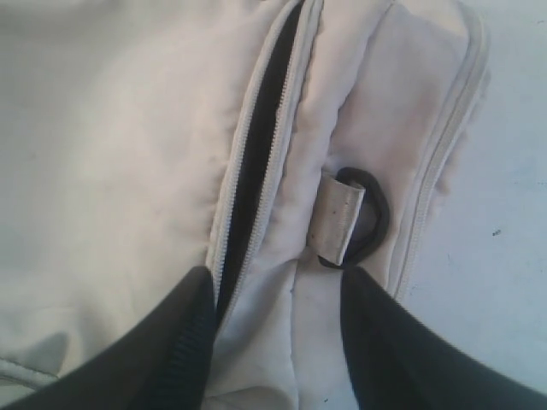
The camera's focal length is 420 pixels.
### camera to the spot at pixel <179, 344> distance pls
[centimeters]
8.2 centimeters.

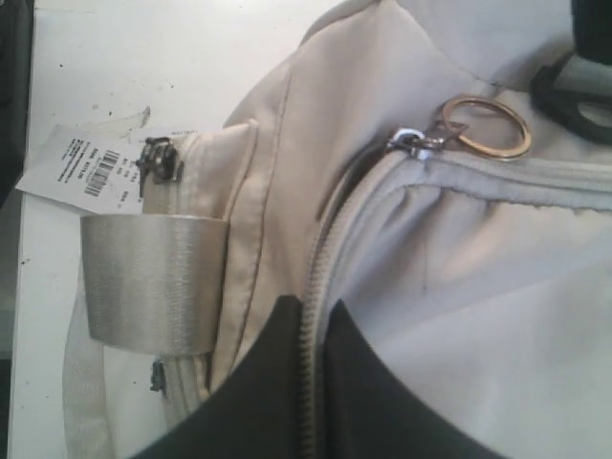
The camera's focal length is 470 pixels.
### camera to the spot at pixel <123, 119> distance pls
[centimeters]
29.9 centimeters.

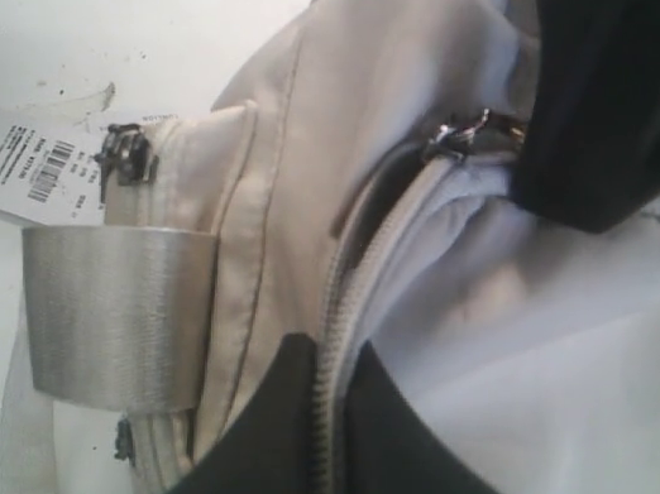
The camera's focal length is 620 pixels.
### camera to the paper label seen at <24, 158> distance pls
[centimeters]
27.7 centimeters.

